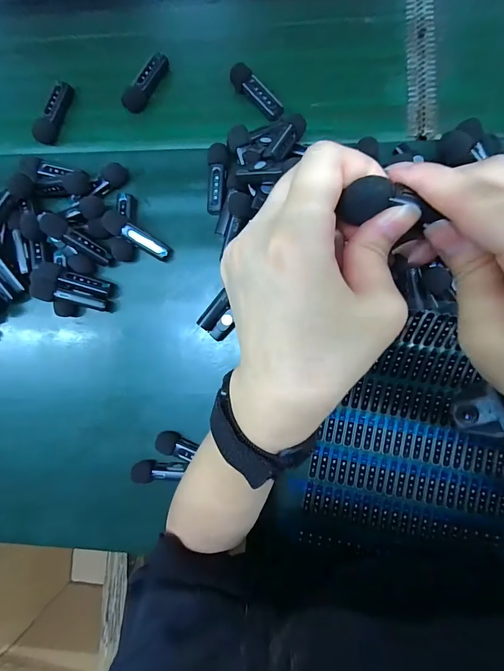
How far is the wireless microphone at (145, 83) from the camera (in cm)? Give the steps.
Opposite edges: (166, 57), (126, 109)
True size across the line of sight ~ 6.7 cm
Size in pixels = sqrt((166 - 126)**2 + (109 - 57)**2) = 66 px
Focal length ~ 330 px
Depth = focal length * true size / size in pixels = 330 * 6.7 / 66 = 33.5 cm
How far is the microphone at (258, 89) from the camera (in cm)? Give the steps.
Opposite edges: (232, 66), (279, 118)
True size across the line of sight ~ 6.8 cm
Size in pixels = sqrt((279 - 232)**2 + (118 - 66)**2) = 70 px
Depth = focal length * true size / size in pixels = 330 * 6.8 / 70 = 32.1 cm
